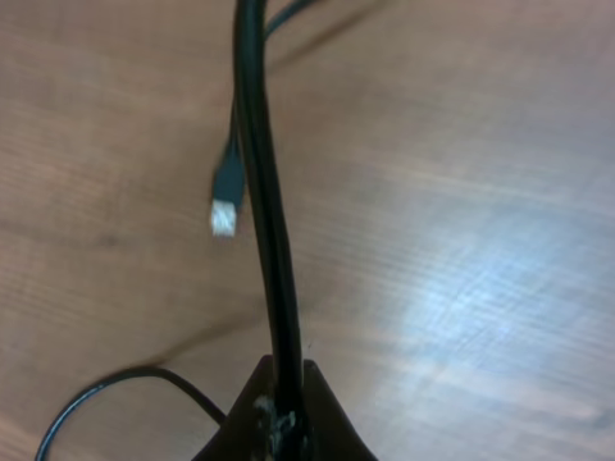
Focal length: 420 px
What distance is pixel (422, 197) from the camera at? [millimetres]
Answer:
Approximately 216 mm.
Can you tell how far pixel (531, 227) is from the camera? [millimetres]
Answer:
Approximately 210 mm.
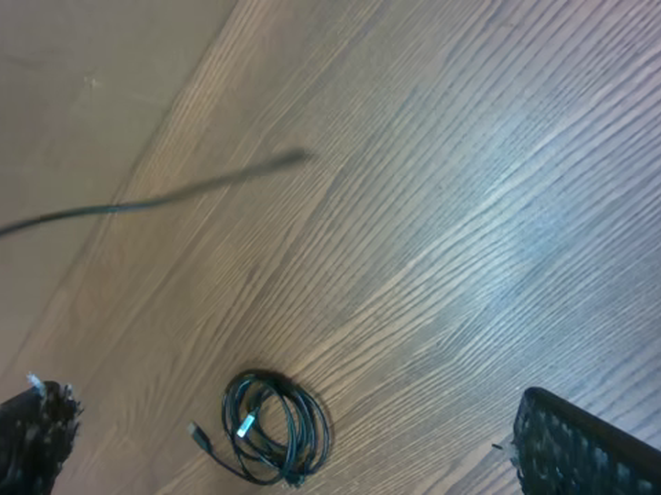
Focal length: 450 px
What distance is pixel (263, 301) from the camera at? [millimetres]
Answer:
Approximately 524 mm.
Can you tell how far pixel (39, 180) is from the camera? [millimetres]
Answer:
Approximately 556 mm.
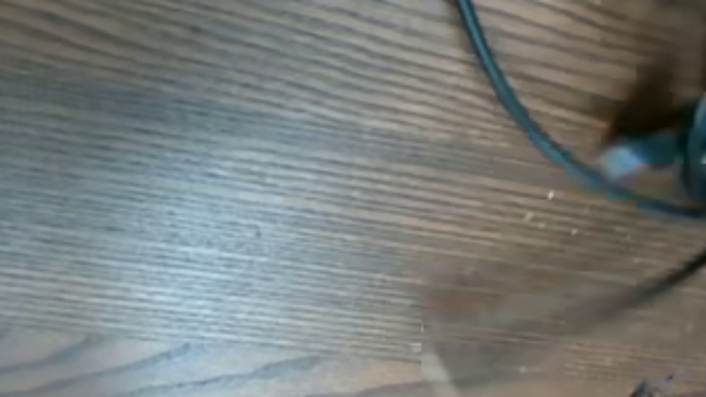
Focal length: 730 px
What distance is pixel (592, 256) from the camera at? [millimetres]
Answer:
Approximately 271 mm.
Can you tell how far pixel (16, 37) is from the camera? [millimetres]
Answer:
Approximately 184 mm.
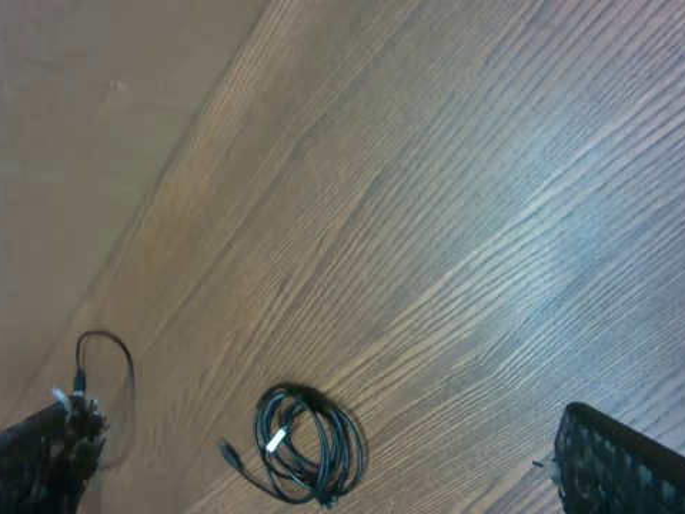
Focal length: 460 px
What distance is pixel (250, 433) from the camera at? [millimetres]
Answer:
Approximately 567 mm.
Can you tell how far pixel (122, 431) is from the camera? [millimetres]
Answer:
Approximately 705 mm.
